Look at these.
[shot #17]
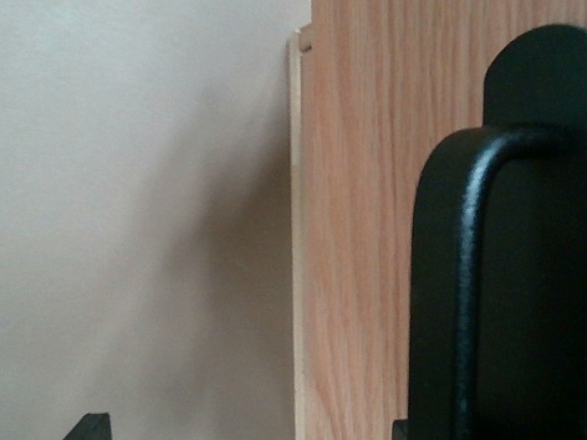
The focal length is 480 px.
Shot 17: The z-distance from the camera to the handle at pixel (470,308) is 10 cm.
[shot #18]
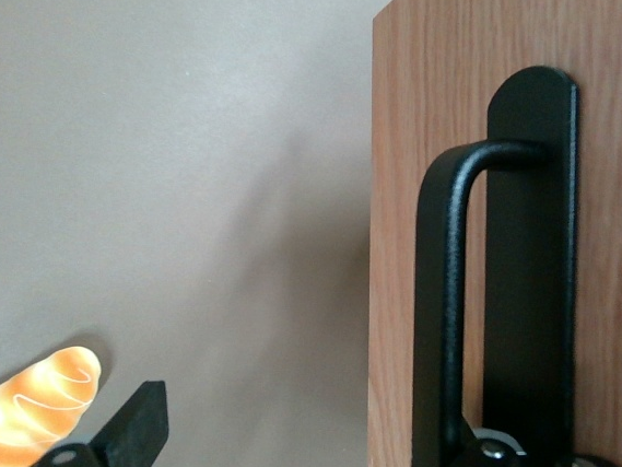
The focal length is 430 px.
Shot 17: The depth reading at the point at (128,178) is 31 cm.
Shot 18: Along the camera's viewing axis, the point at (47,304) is 30 cm out.
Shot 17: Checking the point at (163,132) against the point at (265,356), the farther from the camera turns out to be the point at (265,356).
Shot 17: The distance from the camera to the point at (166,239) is 32 cm.
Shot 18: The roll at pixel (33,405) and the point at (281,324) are 18 cm apart.
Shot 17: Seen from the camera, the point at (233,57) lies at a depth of 34 cm.
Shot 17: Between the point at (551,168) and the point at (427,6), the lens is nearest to the point at (551,168).
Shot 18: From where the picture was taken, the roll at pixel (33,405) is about 28 cm away.
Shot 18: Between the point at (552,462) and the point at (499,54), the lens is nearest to the point at (552,462).
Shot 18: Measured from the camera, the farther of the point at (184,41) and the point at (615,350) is the point at (184,41).
